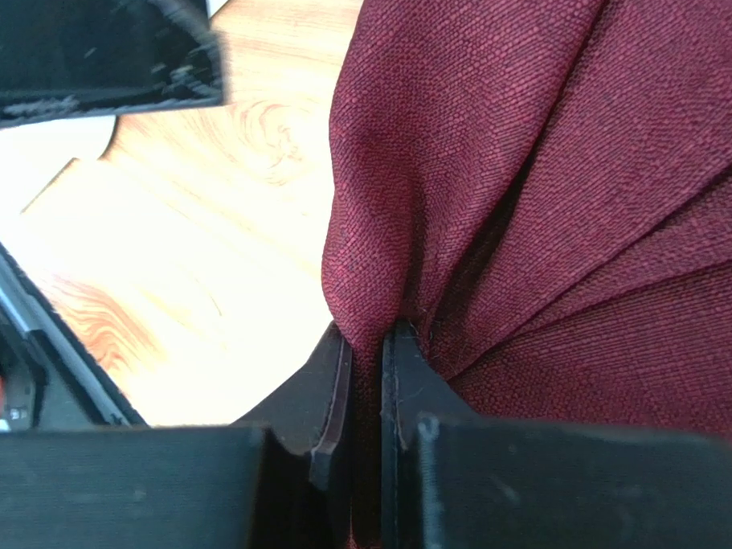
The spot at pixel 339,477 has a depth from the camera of 0.066 meters.
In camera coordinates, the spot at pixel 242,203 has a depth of 0.213 meters.
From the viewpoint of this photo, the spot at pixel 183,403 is 0.250 meters away.
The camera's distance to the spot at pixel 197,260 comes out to 0.237 meters.
